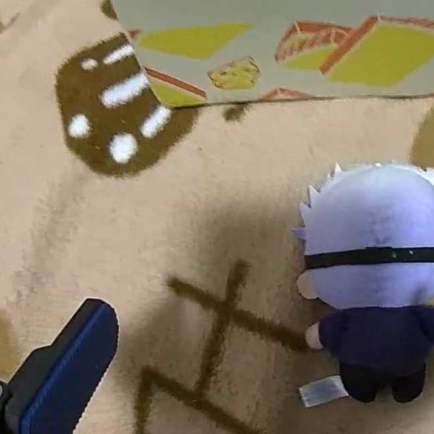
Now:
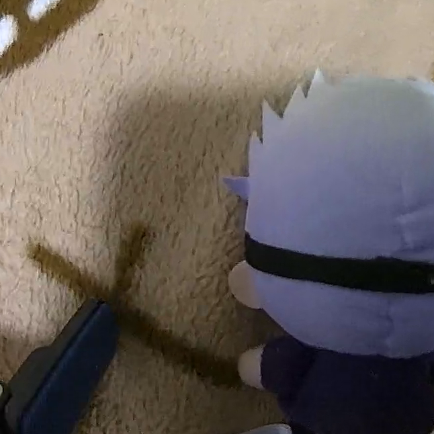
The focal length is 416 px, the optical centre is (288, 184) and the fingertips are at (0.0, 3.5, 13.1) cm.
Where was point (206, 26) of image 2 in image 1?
[267, 140]
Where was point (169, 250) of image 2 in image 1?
[260, 273]
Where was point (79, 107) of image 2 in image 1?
[192, 193]
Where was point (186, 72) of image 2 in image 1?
[259, 170]
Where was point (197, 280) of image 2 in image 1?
[278, 287]
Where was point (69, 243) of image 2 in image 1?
[195, 275]
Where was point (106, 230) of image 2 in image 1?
[219, 265]
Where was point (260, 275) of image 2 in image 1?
[312, 274]
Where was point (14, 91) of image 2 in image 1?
[142, 184]
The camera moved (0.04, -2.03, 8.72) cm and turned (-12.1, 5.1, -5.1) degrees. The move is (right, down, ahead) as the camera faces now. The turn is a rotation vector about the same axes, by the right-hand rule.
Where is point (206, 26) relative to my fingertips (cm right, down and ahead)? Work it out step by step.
In image 1: (267, 140)
Lens distortion: too large to triangulate
Estimated depth ≈ 13.4 cm
Right of the camera ≈ -2.8 cm
Down from the camera ≈ -5.4 cm
From the fingertips = (right, down, depth) − fingertips = (-2.8, -5.4, 13.4) − (0.0, 3.5, 13.1) = (-2.8, -8.9, 0.3) cm
If I closed now, would that point be between the fingertips? no
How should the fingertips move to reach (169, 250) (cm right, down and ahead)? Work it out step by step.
In image 1: (260, 273)
Lens distortion: small
Corrected for the turn = (260, 273) rotated by (12.1, -5.1, 5.1) degrees = (220, 180)
Parallax in y = 180 − 250 = -70 px
Pixels from centre = 180 − 184 = -4 px
Depth = (focal length × move down − pixels from centre × move ahead) ÷ parallax = (416 × (-2.03) − (-4) × 8.72) ÷ (-70) = (-844.48 − (-34.88)) ÷ (-70) = -809.6 ÷ (-70) = 11.6 cm
Right of the camera ≈ -3.5 cm
Down from the camera ≈ 1.9 cm
From the fingertips = (right, down, depth) − fingertips = (-3.5, 1.9, 11.6) − (0.0, 3.5, 13.1) = (-3.5, -1.6, -1.5) cm
If I closed now, would that point be between the fingertips? no
